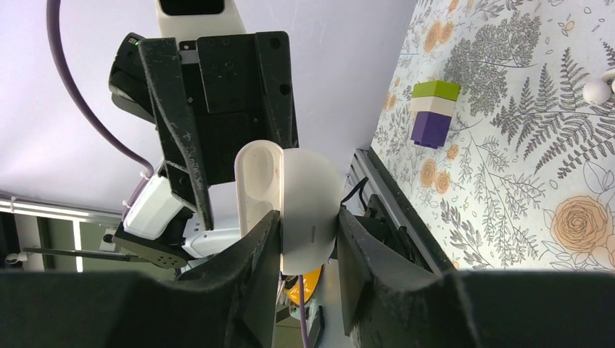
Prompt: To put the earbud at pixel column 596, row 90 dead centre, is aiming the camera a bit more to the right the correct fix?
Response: Yes.

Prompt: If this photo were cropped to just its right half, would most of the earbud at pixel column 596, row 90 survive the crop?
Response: Yes.

